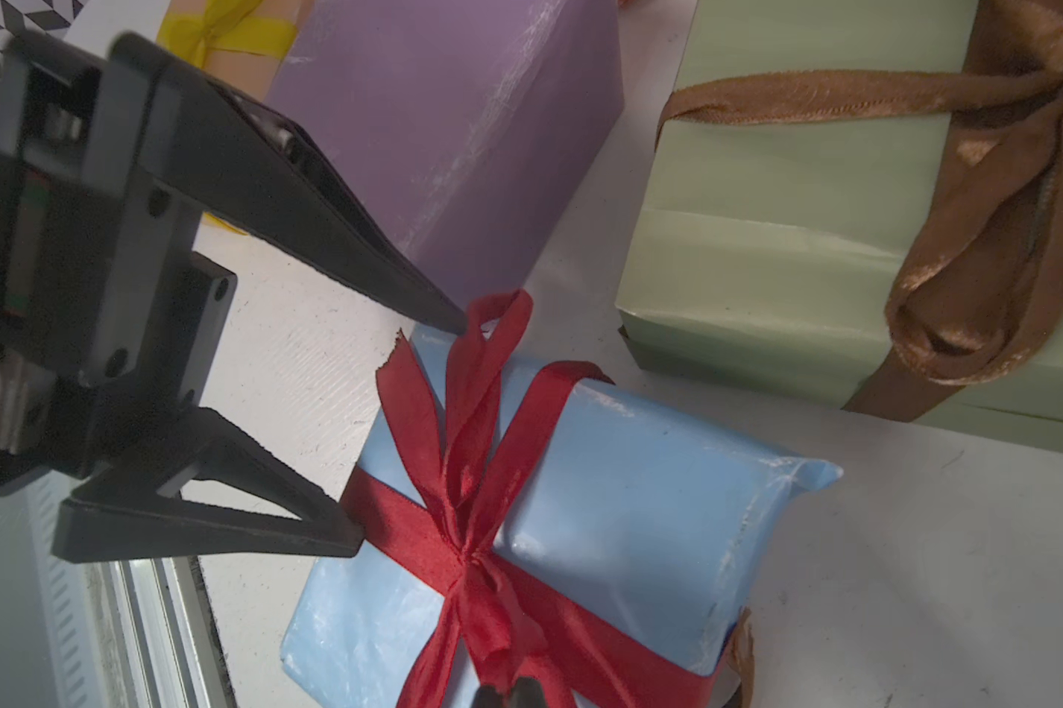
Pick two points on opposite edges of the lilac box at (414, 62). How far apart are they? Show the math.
Real span ~ 14.9 cm
Opposite edges: (315, 6), (590, 162)
Apparent span = sqrt((590 - 315)**2 + (162 - 6)**2) = 316 px
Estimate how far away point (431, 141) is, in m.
0.194
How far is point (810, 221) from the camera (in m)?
0.148
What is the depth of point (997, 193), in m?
0.128
